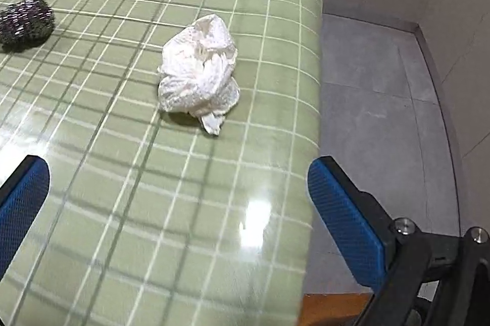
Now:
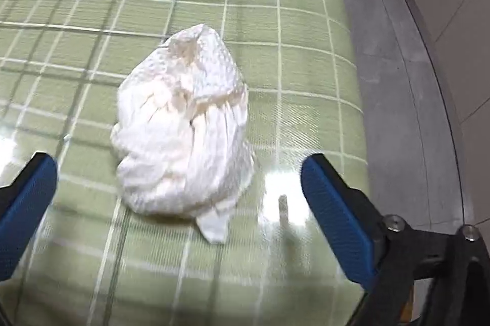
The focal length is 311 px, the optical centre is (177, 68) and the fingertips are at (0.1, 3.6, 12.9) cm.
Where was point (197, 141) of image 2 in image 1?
[205, 70]
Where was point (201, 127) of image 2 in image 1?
[208, 64]
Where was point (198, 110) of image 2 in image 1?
[208, 57]
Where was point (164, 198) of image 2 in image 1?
[184, 96]
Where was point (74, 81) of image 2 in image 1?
[132, 48]
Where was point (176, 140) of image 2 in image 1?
[194, 70]
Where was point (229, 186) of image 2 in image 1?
[222, 99]
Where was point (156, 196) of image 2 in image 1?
[180, 96]
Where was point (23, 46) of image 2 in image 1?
[96, 26]
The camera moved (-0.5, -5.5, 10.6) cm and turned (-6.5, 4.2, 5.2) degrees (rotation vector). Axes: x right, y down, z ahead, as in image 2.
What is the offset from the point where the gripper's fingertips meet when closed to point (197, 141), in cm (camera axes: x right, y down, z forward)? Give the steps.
Same point in image 1: (205, 70)
Lens distortion: small
Corrected for the turn = (205, 70) rotated by (6.5, -4.2, -5.2) degrees = (181, 33)
Shift in y = 33 − 141 = -108 px
Pixels from centre = 33 − 68 = -35 px
Depth = (focal length × move down − pixels from centre × move ahead) / shift = (311 × (-5.5) − (-35) × 10.6) / (-108) = (-1710.5 − (-371)) / (-108) = -1339.5 / (-108) = 12.4 cm
Right of the camera = (x − centre x) × depth / focal length = (197 − 177) × 12.4 / 311 = 0.8 cm
Down from the camera = (y − centre y) × depth / focal length = (141 − 68) × 12.4 / 311 = 2.9 cm
Offset = (right, down, depth) − fingertips = (0.8, 2.9, 12.4) − (0.1, 3.6, 12.9) = (0.7, -0.7, -0.5) cm
Is that point where the fingertips would close? yes
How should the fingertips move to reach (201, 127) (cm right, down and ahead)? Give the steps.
Same point in image 1: (208, 64)
Lens distortion: small
Corrected for the turn = (208, 64) rotated by (6.5, -4.2, -5.2) degrees = (183, 27)
Shift in y = 27 − 127 = -100 px
Pixels from centre = 27 − 68 = -41 px
Depth = (focal length × move down − pixels from centre × move ahead) / shift = (311 × (-5.5) − (-41) × 10.6) / (-100) = (-1710.5 − (-434.6)) / (-100) = -1275.9 / (-100) = 12.8 cm
Right of the camera = (x − centre x) × depth / focal length = (201 − 177) × 12.8 / 311 = 1.0 cm
Down from the camera = (y − centre y) × depth / focal length = (127 − 68) × 12.8 / 311 = 2.4 cm
Offset = (right, down, depth) − fingertips = (1.0, 2.4, 12.8) − (0.1, 3.6, 12.9) = (0.9, -1.2, -0.1) cm
Is that point where the fingertips would close? maybe
